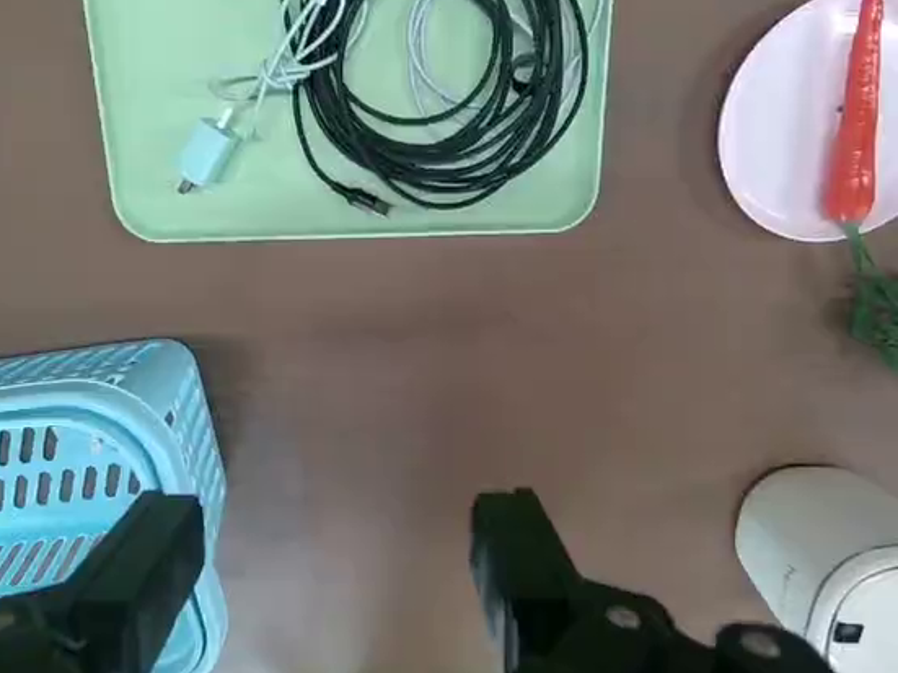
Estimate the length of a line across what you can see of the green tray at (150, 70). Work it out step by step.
True size ≈ 38.2 cm
Opposite edges: (93, 74), (607, 74)
Size in pixels = 607 - 93 = 514 px
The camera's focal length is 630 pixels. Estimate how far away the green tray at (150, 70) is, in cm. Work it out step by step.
Distance = focal length · true size / size in pixels = 630 · 38.2 / 514 = 46.8 cm
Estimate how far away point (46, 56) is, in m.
0.47
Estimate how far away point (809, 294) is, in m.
0.53
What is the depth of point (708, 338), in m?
0.54
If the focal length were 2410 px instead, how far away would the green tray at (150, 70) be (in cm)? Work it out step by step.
Distance = focal length · true size / size in pixels = 2410 · 38.2 / 514 = 179.1 cm
